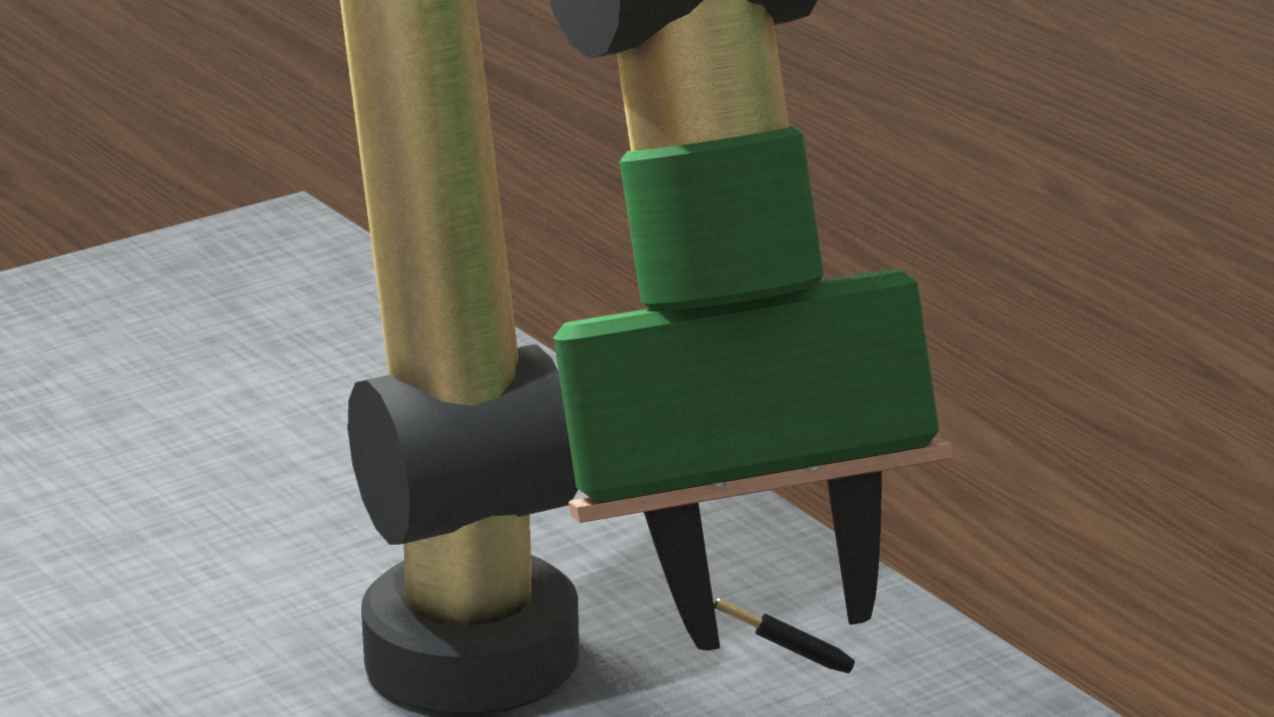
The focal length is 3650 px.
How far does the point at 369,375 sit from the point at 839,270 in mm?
1810

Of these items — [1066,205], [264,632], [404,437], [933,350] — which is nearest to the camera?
[404,437]

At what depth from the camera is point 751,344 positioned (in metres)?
1.25

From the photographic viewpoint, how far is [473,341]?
1.51 meters

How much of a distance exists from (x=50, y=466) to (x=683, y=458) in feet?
1.96

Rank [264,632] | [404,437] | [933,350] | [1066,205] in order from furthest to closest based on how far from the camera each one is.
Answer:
[1066,205] > [933,350] > [264,632] > [404,437]

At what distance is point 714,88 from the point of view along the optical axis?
1.23 m

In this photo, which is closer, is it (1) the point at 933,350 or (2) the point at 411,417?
(2) the point at 411,417

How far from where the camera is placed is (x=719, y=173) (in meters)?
1.23

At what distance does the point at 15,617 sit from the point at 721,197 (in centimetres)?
53.4

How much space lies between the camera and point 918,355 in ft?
4.14

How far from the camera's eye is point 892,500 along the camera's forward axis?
3.19m

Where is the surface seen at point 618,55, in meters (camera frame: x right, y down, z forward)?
(-0.006, -0.104, 1.254)

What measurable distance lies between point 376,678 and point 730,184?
41.3cm

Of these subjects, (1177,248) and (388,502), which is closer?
(388,502)

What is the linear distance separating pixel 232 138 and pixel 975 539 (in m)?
1.18

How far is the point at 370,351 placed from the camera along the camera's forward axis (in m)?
1.88

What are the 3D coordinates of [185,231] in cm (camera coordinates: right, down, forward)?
(-24.9, -7.0, 201.7)

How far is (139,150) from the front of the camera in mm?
3935

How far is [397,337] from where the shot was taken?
151.2 cm

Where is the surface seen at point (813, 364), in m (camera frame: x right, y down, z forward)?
(0.061, 0.002, 1.254)

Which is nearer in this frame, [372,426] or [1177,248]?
[372,426]
